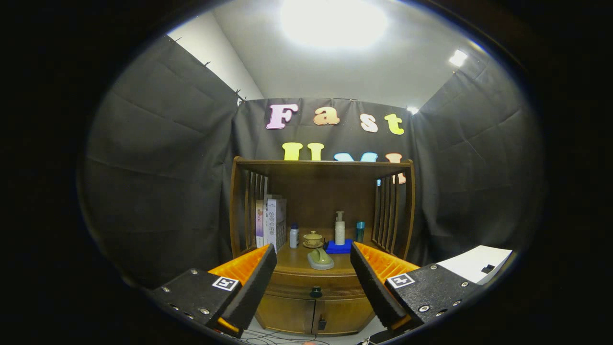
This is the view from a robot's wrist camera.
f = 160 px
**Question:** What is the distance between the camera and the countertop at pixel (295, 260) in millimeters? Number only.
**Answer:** 485

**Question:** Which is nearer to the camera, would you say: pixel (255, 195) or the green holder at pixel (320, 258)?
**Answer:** green holder at pixel (320, 258)

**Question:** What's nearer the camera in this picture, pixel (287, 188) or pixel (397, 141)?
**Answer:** pixel (287, 188)

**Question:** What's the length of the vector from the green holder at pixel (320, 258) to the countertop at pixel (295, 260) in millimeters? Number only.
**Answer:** 107

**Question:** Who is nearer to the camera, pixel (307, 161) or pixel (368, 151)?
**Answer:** pixel (307, 161)

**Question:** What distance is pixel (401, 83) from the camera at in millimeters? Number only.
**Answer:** 1813

